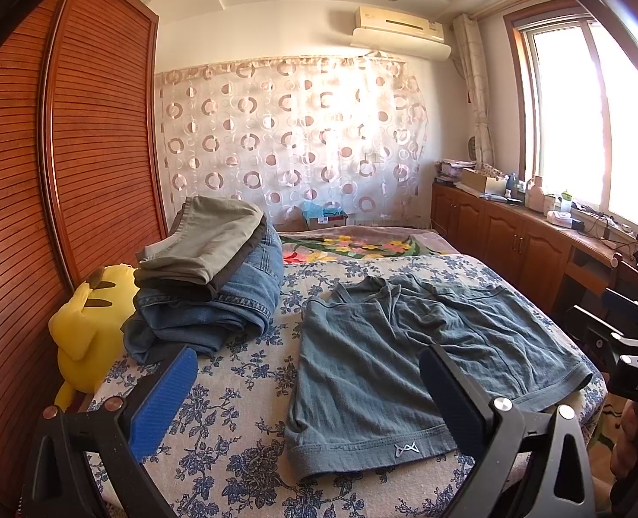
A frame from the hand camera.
Q1. What depth does the camera see the spot at pixel (413, 374) at?
A) 0.15 m
B) 0.46 m
C) 0.26 m
D) 0.08 m
A1. C

Q2. How much farther from the viewer is the spot at pixel (328, 49) than the spot at pixel (370, 401)?
A) 1.51 m
B) 0.74 m
C) 3.07 m
D) 0.37 m
A2. A

Q3. camera to the spot at pixel (373, 449) distance pls
A) 0.12 m
B) 0.18 m
A3. B

Q4. How far away does the spot at pixel (406, 158) sit from the point where this was shot?
A) 2.14 m
B) 1.48 m
A4. A

